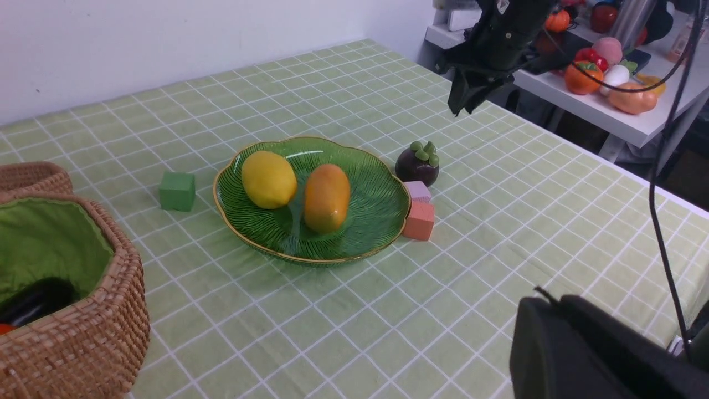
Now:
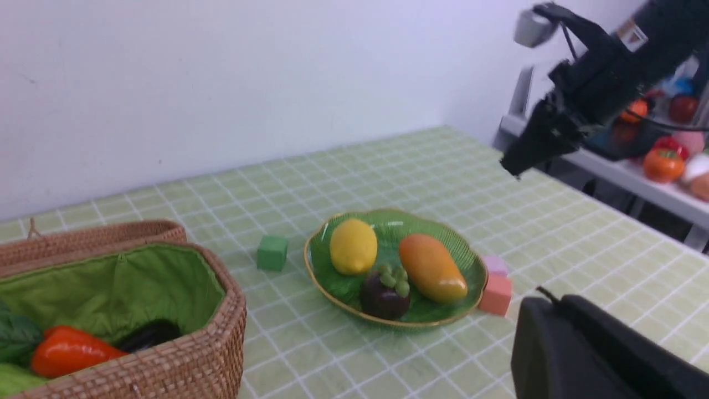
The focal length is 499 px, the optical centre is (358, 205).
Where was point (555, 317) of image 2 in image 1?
on the gripper
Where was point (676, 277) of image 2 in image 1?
[591, 190]
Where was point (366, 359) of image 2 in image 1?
[287, 299]
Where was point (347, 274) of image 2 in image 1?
[264, 208]
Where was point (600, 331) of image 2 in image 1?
on the gripper
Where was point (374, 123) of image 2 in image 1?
[289, 38]
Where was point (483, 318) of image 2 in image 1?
[407, 244]
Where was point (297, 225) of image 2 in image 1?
[206, 158]
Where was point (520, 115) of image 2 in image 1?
[445, 27]
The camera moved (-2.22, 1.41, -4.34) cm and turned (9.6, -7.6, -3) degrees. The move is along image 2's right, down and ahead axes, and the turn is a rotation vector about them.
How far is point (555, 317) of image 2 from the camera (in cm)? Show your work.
In image 1: it moves with the camera, so can't triangulate
Depth ≈ 10.2 cm
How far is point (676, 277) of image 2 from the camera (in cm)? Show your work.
In image 1: (591, 190)
Lens distortion: small
Corrected for the turn = (591, 190) rotated by (-9.6, 7.6, 3) degrees = (679, 291)
Shift in y = 291 - 277 = 14 px
Pixels from centre = 291 - 205 = 86 px
Depth = (focal length × move down - pixels from centre × move ahead) / shift = (499 × 1.41 - 86 × (-4.34)) / 14 = (703.59 - (-373.24)) / 14 = 1076.83 / 14 = 76.9 cm
